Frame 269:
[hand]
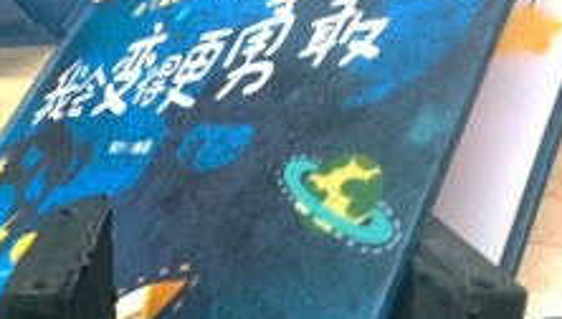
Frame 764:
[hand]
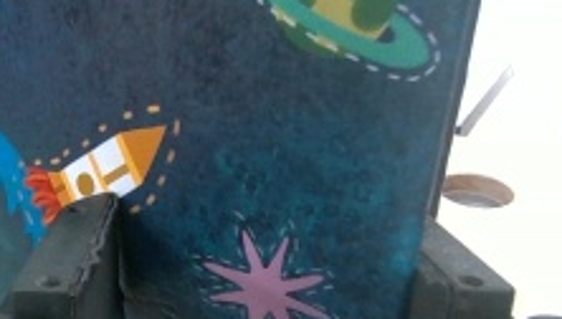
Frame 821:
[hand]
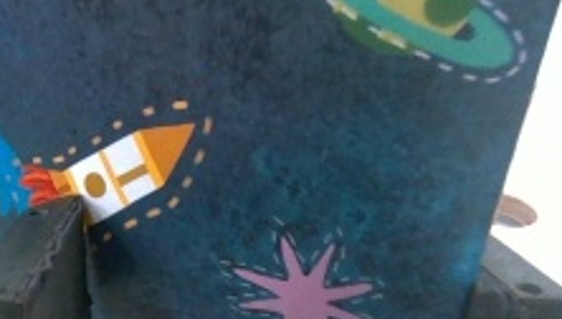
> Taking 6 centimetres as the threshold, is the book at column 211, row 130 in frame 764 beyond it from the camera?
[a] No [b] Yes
b
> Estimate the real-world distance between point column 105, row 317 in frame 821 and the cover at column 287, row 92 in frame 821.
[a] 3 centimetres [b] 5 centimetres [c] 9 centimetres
b
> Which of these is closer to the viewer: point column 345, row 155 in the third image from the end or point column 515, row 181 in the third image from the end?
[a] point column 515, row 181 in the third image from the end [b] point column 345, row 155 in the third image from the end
b
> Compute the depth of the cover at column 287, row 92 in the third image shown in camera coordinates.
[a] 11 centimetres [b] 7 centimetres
b
